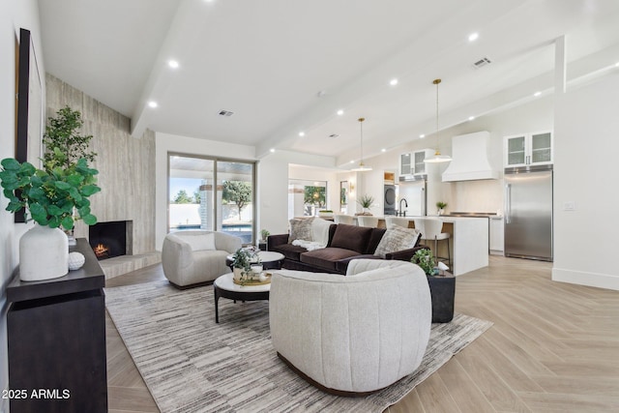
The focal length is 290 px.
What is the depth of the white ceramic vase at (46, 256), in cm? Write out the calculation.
Endpoints: (37, 224), (37, 281)
Actual size ≈ 23.8 cm
Size in the image = 281 - 224 = 57 px
Distance from the camera = focal length · actual size / size in the image = 290 · 23.8 / 57 = 121.1 cm
